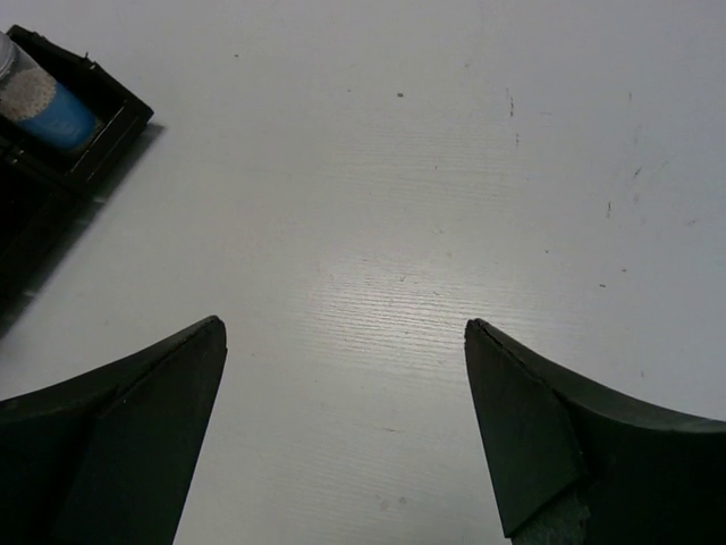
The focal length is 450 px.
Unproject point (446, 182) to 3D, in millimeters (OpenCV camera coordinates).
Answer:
(78, -91, 417)

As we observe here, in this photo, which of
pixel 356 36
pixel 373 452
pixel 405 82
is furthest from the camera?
pixel 356 36

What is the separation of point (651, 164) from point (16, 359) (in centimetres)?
63.7

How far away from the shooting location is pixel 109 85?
0.452 metres

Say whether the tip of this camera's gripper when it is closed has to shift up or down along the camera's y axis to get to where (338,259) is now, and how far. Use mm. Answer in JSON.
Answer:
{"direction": "up", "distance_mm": 35}

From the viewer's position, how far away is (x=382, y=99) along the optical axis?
45.9cm

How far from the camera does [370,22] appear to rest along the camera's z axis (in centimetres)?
49.3

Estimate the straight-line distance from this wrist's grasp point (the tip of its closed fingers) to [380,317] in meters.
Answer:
0.243

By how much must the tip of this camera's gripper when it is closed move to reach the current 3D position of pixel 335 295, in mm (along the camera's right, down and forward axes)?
(-19, -2, 255)

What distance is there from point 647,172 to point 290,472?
0.399 metres

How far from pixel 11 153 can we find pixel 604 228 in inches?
21.85

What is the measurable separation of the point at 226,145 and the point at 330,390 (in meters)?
0.285

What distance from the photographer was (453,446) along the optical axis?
0.347 metres

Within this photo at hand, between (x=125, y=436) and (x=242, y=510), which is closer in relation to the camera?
(x=125, y=436)

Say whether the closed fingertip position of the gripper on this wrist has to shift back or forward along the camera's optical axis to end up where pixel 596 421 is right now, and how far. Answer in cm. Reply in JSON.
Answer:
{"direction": "back", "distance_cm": 8.1}

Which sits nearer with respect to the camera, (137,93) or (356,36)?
(356,36)

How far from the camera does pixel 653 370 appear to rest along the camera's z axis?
0.337 m

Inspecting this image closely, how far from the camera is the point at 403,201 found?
0.420 meters

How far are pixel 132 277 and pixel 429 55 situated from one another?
38.5 centimetres

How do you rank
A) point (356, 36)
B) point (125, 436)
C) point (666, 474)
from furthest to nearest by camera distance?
1. point (356, 36)
2. point (125, 436)
3. point (666, 474)

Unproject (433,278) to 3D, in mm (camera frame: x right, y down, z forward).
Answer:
(62, -1, 392)

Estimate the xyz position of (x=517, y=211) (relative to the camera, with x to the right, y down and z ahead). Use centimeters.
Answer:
(13.8, -6.0, 39.6)

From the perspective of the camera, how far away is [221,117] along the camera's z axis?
0.492 meters

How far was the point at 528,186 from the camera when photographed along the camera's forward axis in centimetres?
40.1

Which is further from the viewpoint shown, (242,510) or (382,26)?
(382,26)

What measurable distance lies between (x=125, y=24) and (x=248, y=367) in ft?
1.601

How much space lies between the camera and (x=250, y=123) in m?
0.482
